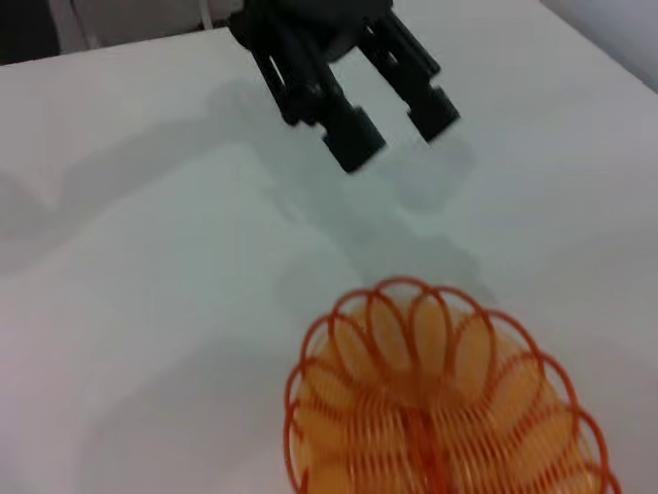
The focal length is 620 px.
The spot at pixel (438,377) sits 13 inches from the camera.
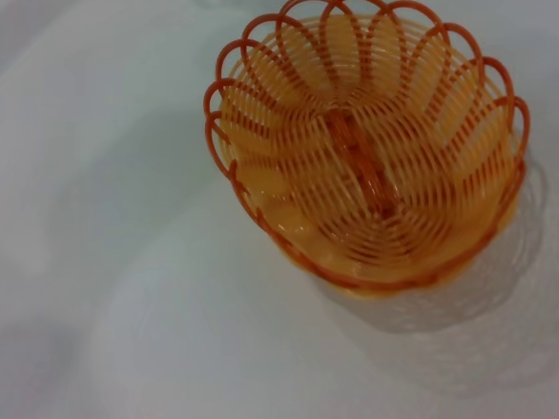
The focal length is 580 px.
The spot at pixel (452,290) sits 11 inches from the camera.
